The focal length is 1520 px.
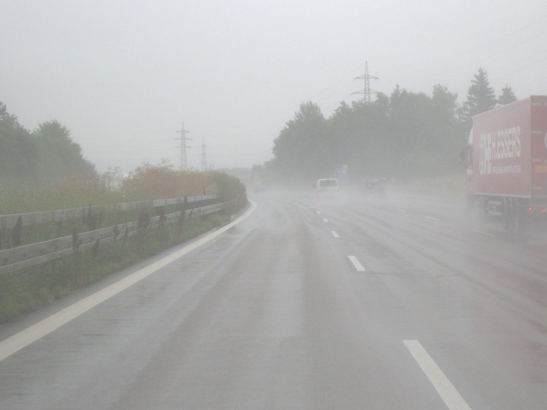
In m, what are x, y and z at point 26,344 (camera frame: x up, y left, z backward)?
(-1.34, 2.38, -14.74)

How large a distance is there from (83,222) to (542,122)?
794 inches

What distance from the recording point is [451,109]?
4250 cm

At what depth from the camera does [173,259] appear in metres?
31.3

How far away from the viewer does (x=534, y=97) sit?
139ft

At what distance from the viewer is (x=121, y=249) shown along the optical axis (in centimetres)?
2740

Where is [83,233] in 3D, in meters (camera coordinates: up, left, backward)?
(-0.47, 3.13, -25.24)

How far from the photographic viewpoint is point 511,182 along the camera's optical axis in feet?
140

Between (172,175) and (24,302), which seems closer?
(24,302)

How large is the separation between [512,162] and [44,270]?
23962mm

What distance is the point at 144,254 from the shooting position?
30.9m

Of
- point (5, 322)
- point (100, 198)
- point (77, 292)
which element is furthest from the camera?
point (100, 198)

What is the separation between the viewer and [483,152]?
42538 millimetres

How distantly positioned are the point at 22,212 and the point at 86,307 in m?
3.47

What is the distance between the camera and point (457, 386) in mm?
11572

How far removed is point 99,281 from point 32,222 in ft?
12.9

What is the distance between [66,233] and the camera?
903 inches

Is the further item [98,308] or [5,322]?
[98,308]

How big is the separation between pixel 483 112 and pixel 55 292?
23.6 m

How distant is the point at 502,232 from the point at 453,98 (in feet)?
13.1

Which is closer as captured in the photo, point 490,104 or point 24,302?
point 24,302

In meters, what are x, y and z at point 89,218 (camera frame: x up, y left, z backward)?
(-0.22, 3.12, -25.88)

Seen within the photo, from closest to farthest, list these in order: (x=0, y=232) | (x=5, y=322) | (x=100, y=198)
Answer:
(x=5, y=322) < (x=0, y=232) < (x=100, y=198)
